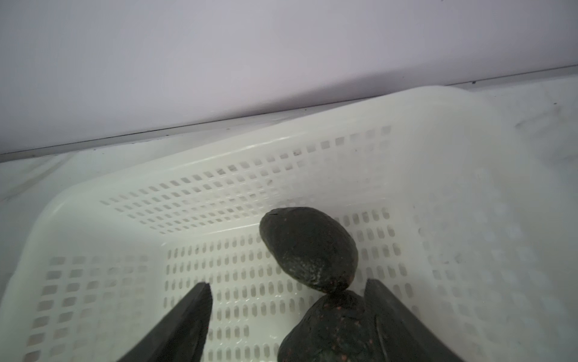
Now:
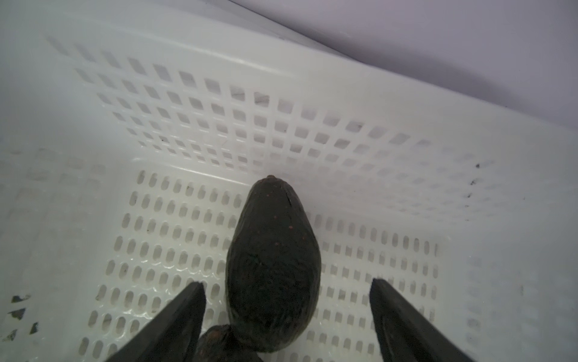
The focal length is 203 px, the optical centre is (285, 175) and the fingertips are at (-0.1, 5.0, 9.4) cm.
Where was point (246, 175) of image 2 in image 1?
[250, 217]
